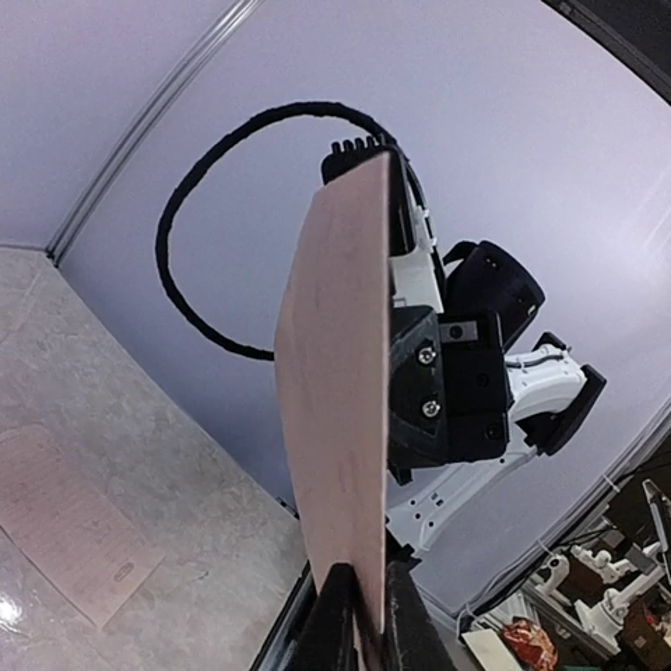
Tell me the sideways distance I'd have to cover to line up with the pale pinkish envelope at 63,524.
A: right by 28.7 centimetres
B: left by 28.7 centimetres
B: left by 28.7 centimetres
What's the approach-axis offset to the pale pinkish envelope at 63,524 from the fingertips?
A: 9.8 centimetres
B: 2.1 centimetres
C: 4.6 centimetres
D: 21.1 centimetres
D: 21.1 centimetres
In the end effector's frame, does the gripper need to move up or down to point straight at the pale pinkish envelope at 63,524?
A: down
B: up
A: down
